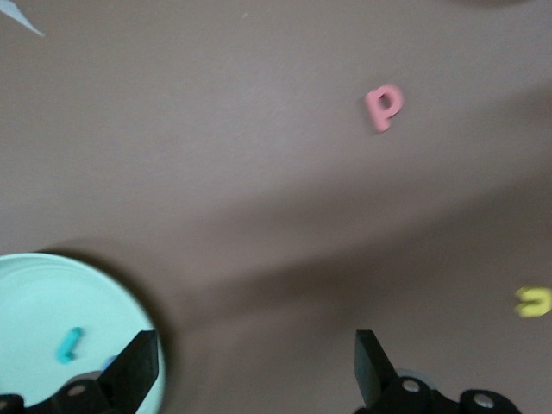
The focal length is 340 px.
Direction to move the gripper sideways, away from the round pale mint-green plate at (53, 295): right.
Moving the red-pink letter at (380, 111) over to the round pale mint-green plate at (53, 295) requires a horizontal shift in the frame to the left.
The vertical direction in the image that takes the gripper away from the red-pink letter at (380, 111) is down.
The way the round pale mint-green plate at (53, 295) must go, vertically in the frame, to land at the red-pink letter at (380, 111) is up.
